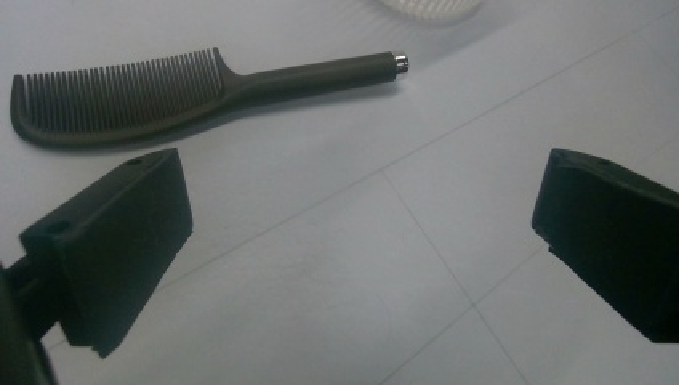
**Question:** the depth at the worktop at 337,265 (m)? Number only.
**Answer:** 0.184

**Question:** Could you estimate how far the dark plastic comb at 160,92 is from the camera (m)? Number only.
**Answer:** 0.193

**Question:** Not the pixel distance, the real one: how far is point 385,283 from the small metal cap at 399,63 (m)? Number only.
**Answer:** 0.135

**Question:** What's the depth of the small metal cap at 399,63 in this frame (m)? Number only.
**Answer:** 0.220

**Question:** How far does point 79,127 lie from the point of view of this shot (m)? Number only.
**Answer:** 0.177

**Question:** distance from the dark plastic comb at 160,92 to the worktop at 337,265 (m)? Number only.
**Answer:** 0.136

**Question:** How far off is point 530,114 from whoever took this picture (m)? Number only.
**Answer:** 0.254

